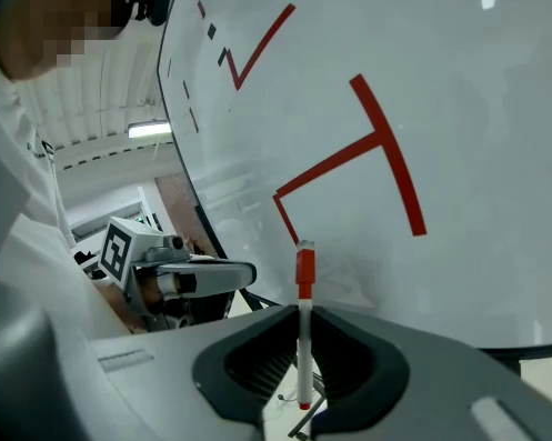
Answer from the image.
**So how far is the spot at pixel (x=413, y=79) from the spot at pixel (x=381, y=324), in centimeters?**
14.0cm.

**Where in the image do you see the whiteboard marker, and how far from the camera (in centimeters)?**
(x=303, y=328), 10.6cm

**How far away does the spot at pixel (x=388, y=236) sit from the point where this was shot, in centimeters?**
11.6cm.

